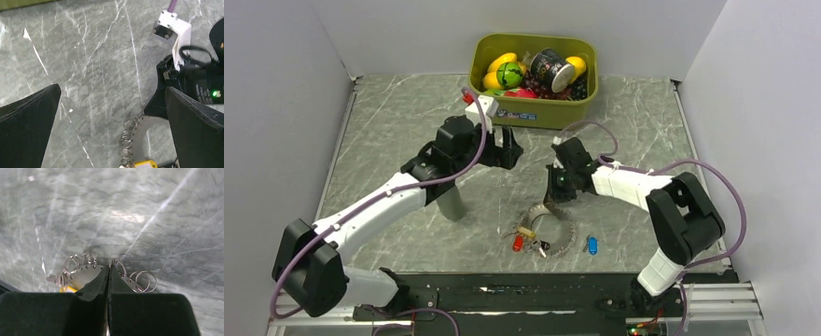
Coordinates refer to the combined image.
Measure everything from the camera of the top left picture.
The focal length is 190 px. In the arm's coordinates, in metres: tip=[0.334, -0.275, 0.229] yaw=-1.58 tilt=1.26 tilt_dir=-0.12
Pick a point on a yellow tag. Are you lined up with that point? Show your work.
Yellow tag: pixel (143, 167)
Where the gripper would land if lowered straight down: (79, 115)
Gap right in the image ≈ 0.118 m
Gap up in the image ≈ -0.085 m
Image right, in the arm's axes = (cos(yaw), sin(yaw)) = (cos(-1.58), sin(-1.58)) = (-0.009, -1.000)
Image up, in the arm's axes = (-sin(yaw), cos(yaw)) = (1.000, -0.009)
Move = gap right · image right + gap up · image up = 0.118 · (-0.009, -1.000) + (-0.085) · (1.000, -0.009) = (-0.086, -0.117) m
Goal = tip + move = (0.334, -0.275) + (-0.086, -0.117) = (0.248, -0.392) m
Distance to move = √((-0.086)² + (-0.117)²) = 0.145 m
Lined up (within 0.02 m)? 0.145 ≥ 0.02, so no
